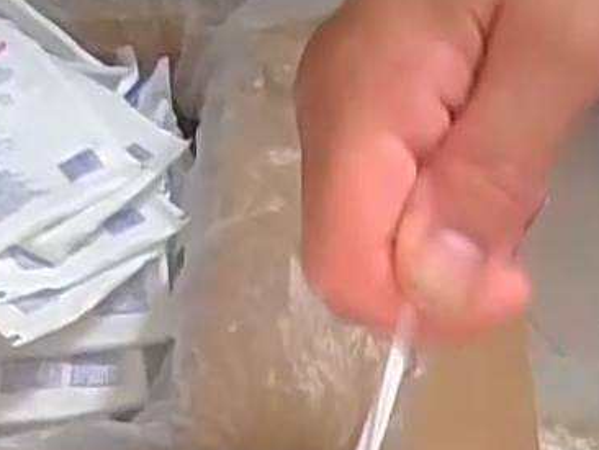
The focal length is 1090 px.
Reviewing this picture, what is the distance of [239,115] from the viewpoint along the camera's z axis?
0.736m

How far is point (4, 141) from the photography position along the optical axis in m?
0.671

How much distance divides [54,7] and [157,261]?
0.284 m

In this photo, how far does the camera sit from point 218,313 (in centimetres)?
57.5

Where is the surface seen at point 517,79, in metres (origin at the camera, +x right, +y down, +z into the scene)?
(0.042, -0.028, 0.213)

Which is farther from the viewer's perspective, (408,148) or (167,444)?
(167,444)

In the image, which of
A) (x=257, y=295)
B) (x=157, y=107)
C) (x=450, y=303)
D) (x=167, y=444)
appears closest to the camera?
(x=450, y=303)

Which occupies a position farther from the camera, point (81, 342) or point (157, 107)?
point (157, 107)

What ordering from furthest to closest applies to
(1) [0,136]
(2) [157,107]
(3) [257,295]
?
(2) [157,107], (1) [0,136], (3) [257,295]

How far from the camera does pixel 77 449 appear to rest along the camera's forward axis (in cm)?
54.7

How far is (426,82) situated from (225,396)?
35.3 cm

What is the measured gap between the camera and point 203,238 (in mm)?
626

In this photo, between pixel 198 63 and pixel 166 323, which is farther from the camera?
pixel 198 63

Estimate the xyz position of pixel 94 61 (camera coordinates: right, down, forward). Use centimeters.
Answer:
(-15.9, -12.7, 84.0)

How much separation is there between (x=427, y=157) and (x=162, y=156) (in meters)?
0.483

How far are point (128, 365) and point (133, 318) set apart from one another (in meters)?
0.030

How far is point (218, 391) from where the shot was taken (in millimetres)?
541

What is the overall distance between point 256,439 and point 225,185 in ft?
0.693

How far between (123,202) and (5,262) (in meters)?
0.083

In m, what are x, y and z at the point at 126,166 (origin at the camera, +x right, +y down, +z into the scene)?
(-0.108, -0.037, 0.677)

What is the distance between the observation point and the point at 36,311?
62.1 centimetres

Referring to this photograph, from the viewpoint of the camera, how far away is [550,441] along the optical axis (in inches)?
38.53

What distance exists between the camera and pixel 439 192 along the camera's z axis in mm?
211
